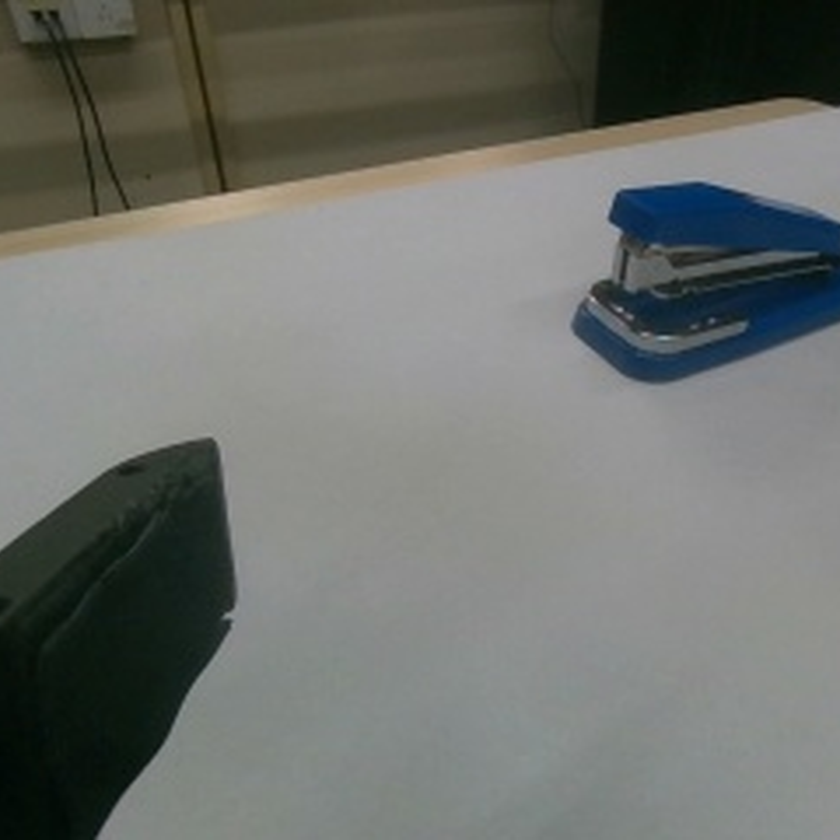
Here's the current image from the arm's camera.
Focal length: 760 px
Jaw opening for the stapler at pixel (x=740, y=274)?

0.068 meters

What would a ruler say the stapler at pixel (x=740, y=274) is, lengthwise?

0.114 meters

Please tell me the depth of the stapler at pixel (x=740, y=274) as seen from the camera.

0.301 meters

